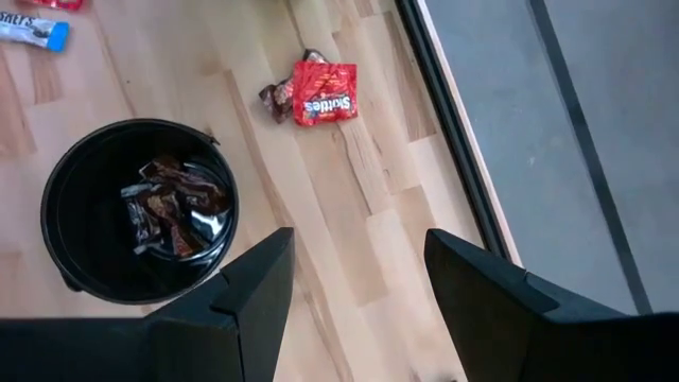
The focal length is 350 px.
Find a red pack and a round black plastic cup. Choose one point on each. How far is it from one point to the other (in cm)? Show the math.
Red pack: at (324, 97), depth ≈ 40.8 cm
Round black plastic cup: at (88, 233), depth ≈ 30.7 cm
Offset across the image ≈ 25.6 cm
Depth offset = 40.8 − 30.7 = 10.1 cm
Total distance = √(offset across the image² + depth offset²) = √(25.6² + 10.1²) = 27.5 cm
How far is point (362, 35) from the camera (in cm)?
44.0
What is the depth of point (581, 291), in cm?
143.0
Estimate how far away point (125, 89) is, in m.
0.384
